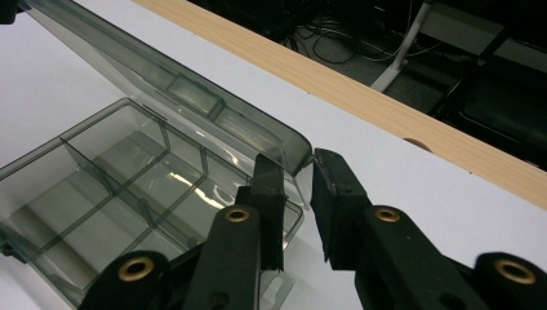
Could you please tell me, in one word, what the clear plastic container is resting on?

Table

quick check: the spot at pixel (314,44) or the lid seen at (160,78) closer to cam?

the lid seen at (160,78)

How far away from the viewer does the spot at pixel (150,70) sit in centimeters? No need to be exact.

11 cm

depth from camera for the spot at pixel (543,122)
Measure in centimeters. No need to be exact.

73 cm

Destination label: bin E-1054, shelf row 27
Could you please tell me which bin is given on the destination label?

The bin on the destination label is E-1054.

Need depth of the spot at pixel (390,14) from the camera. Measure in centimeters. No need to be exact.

164 cm

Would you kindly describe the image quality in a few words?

Slightly grainy and soft

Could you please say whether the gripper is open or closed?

The gripper is slightly open, with a narrow gap between its fingertips.

